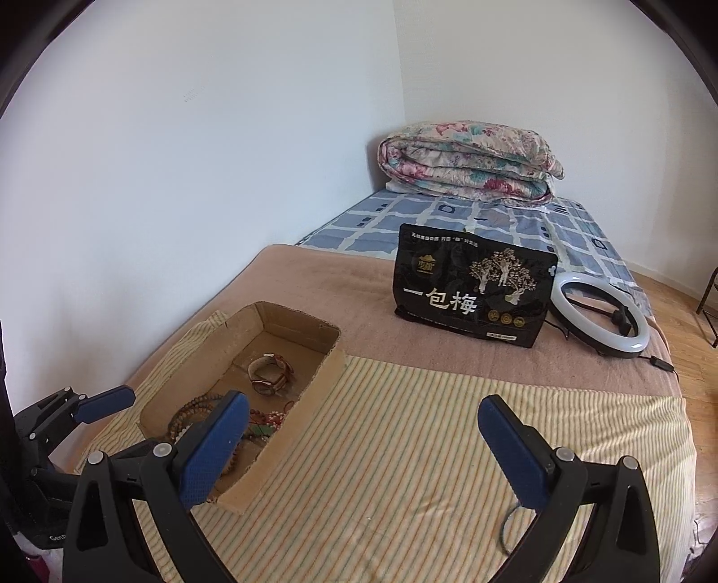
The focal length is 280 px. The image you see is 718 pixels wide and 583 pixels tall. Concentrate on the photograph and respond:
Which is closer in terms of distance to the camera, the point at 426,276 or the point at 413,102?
the point at 426,276

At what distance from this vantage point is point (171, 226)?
41.9 centimetres

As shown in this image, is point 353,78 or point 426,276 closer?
point 426,276

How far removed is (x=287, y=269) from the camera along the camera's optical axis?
59.4 cm

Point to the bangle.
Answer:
(509, 528)

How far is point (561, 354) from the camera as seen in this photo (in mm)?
342

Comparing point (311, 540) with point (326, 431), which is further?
point (326, 431)

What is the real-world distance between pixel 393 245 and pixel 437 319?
0.309m

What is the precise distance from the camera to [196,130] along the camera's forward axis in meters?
0.387

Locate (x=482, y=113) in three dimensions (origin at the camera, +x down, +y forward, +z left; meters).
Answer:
(-1.030, 1.051, -0.631)

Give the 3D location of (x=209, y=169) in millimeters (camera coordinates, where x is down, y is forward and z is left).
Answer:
(-296, 454, 314)

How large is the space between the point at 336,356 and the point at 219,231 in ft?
1.358

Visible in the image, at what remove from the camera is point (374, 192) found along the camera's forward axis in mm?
1137

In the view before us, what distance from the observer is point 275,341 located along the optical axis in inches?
16.21

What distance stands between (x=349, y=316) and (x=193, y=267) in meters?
0.344

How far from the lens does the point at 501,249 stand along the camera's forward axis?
12.93 inches

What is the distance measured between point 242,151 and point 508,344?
66.1cm

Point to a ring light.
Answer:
[599, 316]

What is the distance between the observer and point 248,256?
626 mm

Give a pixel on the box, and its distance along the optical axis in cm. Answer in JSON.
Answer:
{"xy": [330, 363], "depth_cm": 31.7}
